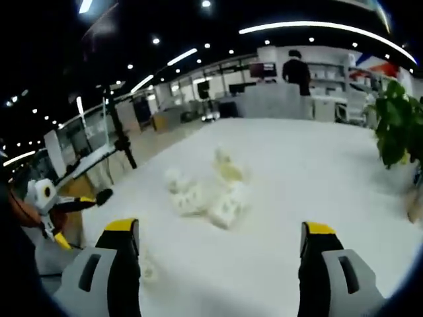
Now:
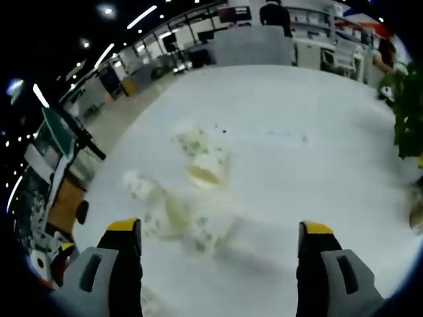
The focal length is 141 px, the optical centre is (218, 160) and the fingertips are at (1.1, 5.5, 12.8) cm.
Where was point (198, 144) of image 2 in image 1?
[228, 159]
